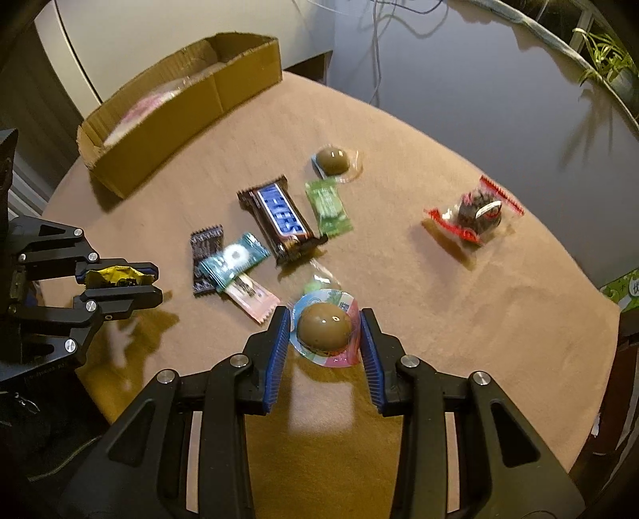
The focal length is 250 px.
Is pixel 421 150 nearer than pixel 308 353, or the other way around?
pixel 308 353

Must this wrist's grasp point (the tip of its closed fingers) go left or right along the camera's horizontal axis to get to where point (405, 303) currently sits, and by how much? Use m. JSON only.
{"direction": "right", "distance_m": 0.058}

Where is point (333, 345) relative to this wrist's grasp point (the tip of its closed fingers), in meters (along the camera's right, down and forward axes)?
(0.005, 0.008, -0.019)

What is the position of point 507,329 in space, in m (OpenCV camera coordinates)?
(0.150, 0.063, 0.148)

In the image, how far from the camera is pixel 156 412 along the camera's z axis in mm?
48

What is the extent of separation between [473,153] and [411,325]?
0.610m

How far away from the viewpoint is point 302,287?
0.167 meters

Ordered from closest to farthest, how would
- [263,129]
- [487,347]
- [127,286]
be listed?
[127,286] → [487,347] → [263,129]

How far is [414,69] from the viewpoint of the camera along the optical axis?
0.471m

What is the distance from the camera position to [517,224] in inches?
7.34

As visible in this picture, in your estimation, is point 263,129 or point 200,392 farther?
point 263,129

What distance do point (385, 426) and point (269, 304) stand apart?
115 millimetres

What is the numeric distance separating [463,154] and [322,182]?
0.583 metres

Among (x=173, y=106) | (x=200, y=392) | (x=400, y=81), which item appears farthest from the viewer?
(x=400, y=81)

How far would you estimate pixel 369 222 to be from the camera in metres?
0.187

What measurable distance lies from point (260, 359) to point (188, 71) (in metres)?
0.427

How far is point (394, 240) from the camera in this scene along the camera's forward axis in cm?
18.1

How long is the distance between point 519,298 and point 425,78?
0.587m

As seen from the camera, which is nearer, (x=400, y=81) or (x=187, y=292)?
(x=187, y=292)

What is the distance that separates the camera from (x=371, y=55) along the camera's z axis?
20.34 inches

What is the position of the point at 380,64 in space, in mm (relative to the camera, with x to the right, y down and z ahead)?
(164, -525, 525)

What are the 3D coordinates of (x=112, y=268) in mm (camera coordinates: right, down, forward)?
(-129, 11, 110)

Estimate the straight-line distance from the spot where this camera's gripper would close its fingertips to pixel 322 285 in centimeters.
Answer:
4.0

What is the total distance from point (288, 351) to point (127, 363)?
0.450 feet

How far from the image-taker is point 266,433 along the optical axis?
0.414 ft

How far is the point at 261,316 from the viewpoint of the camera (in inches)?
6.15

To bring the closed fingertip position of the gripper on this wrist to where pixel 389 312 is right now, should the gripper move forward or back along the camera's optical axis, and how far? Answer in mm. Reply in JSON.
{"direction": "forward", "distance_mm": 31}
